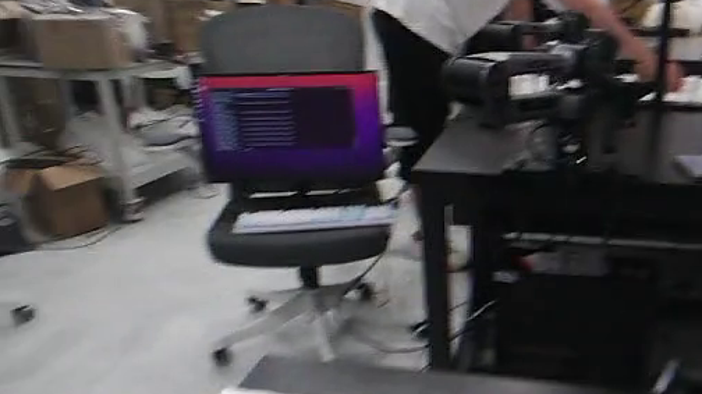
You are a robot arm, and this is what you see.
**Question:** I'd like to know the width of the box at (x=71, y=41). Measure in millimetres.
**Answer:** 199 mm.

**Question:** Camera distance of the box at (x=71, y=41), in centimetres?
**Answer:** 262.9 cm.

